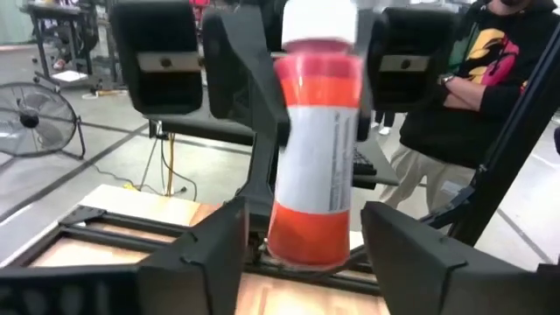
The estimated depth of the spot at (67, 86) from the camera is 3.59 m.
From the lens, the spot at (304, 86) is about 0.09 m away.
Measured from the camera, the spot at (421, 206) is 1.69 m away.
The distance between the lens and the spot at (37, 87) is 2.16 m.
Out of the spot at (269, 163) and the spot at (189, 171), the one further from the camera is the spot at (189, 171).
Along the camera's viewing axis, the spot at (117, 160) is 2.44 m out.
Straight-line distance, the spot at (67, 86) to the spot at (37, 87): 1.71 m.
